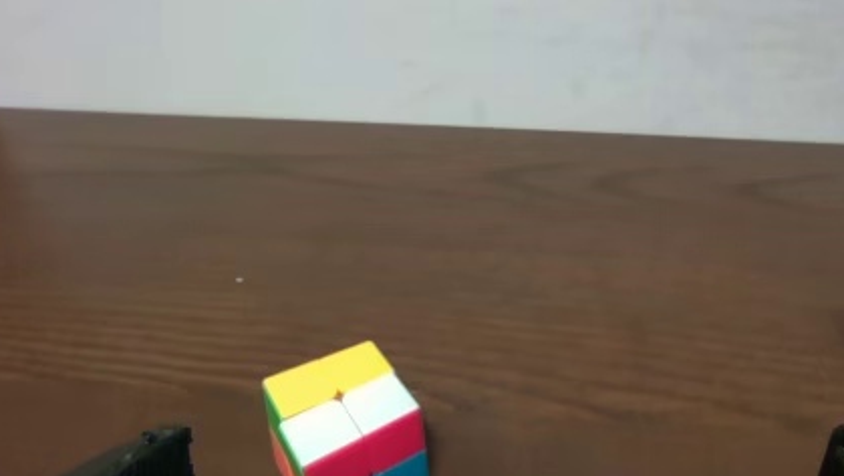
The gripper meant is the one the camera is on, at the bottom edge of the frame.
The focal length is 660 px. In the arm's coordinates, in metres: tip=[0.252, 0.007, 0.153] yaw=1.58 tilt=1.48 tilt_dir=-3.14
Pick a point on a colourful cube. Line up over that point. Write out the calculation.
Colourful cube: at (345, 436)
Spot straight below the gripper: below the image
Offset right in the image ≈ -0.052 m
Offset up in the image ≈ 0.103 m
Image right, in the arm's axes = (cos(yaw), sin(yaw)) = (cos(1.58), sin(1.58)) = (-0.009, 1.000)
Image up, in the arm's axes = (-sin(yaw), cos(yaw)) = (-1.000, -0.009)
Move = offset right × image right + offset up × image up = -0.052 × (-0.009, 1.000) + 0.103 × (-1.000, -0.009) = (-0.103, -0.053) m
New position = tip + move = (0.252, 0.007) + (-0.103, -0.053) = (0.149, -0.046) m
Length of the move = √((-0.103)² + (-0.053)²) = 0.116 m
Lined up already (within 0.02 m)? 0.116 ≥ 0.02, so no
